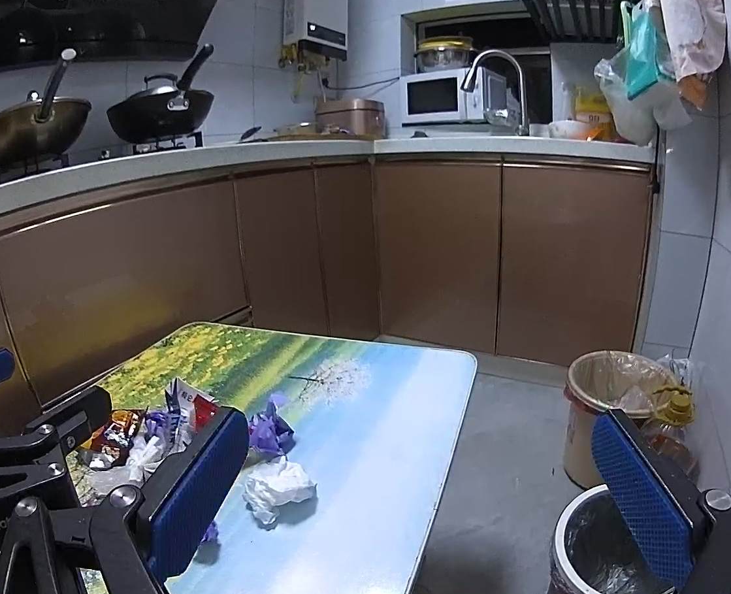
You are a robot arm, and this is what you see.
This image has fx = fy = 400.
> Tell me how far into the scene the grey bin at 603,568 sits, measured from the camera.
0.498m.
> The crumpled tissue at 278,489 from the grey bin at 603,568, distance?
0.602m.
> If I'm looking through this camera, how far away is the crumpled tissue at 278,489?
0.323m.
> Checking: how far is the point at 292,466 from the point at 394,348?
0.300m.
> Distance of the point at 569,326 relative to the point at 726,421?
0.680m.
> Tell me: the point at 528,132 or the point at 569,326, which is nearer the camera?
The point at 569,326.
